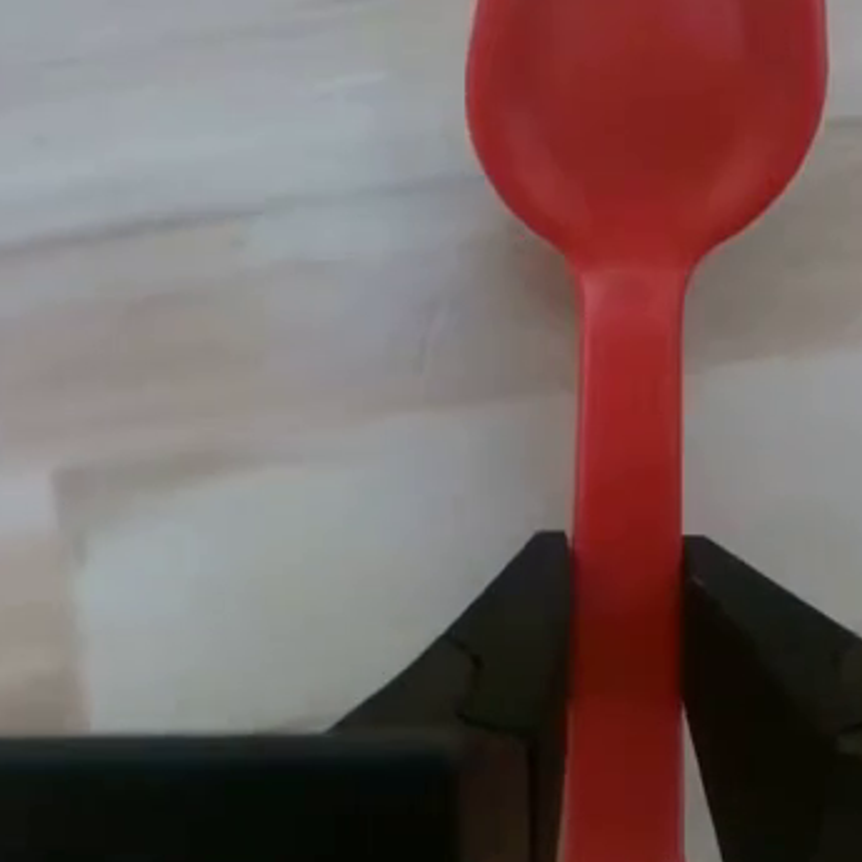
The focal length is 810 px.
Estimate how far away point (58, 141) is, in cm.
12.5
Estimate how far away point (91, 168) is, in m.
0.125
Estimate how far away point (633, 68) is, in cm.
10.2
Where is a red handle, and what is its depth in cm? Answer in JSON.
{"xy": [625, 723], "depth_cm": 9.1}
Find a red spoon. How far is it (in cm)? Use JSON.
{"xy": [648, 76], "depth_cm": 10.2}
